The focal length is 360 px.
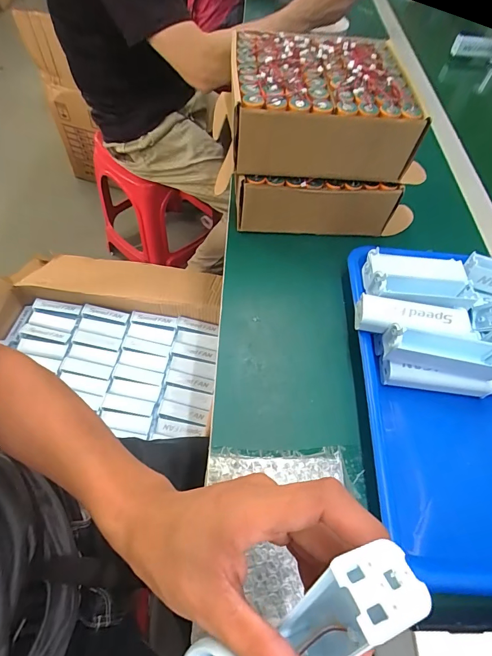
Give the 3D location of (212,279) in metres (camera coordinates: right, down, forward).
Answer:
(-0.079, -0.115, 0.853)

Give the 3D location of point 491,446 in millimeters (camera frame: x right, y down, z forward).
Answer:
(230, 111, 336)

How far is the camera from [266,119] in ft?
1.134

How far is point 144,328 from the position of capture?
0.798 metres

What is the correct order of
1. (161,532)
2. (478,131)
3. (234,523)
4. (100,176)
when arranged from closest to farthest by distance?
(234,523), (161,532), (100,176), (478,131)

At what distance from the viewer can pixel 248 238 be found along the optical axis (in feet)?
1.520

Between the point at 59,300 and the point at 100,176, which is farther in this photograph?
the point at 100,176

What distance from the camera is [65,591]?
0.356 meters

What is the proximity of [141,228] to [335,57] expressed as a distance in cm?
99.1

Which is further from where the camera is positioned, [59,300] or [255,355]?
[59,300]

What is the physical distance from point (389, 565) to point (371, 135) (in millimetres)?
358

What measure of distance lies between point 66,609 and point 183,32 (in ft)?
2.611

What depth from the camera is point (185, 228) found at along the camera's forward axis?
4.966 ft

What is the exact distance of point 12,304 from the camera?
0.804 m

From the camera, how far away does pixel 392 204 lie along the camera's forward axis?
1.396 ft

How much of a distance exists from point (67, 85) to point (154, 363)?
3.645 feet

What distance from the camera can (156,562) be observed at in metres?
0.192

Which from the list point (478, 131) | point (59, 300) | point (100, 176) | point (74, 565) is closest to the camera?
point (74, 565)

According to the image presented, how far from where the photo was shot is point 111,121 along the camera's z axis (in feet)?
2.881

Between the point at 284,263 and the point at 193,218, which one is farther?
the point at 193,218

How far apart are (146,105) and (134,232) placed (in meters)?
0.675

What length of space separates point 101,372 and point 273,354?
0.486 metres

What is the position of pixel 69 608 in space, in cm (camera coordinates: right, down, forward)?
(-17.7, 28.0, 35.7)
